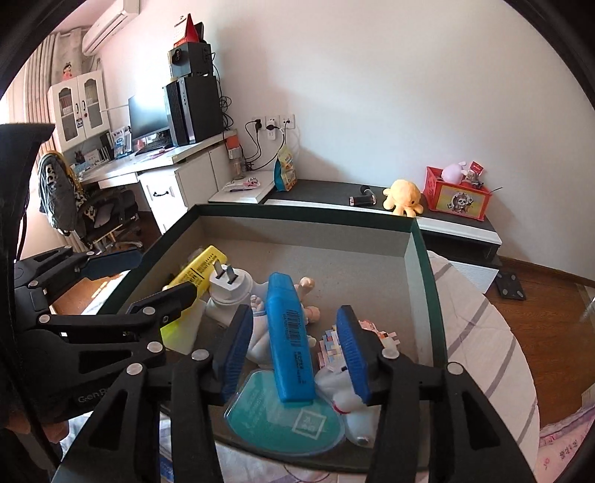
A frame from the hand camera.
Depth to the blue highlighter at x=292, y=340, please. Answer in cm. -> Roughly 13.6 cm.
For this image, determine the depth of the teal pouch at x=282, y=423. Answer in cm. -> Roughly 10.2 cm.
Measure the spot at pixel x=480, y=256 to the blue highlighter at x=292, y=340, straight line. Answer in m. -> Roughly 1.124 m.
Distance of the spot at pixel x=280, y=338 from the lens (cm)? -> Roughly 13.6 cm.
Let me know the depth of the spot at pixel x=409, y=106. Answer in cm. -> Roughly 85.1 cm.
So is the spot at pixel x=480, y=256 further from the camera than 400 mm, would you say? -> Yes.
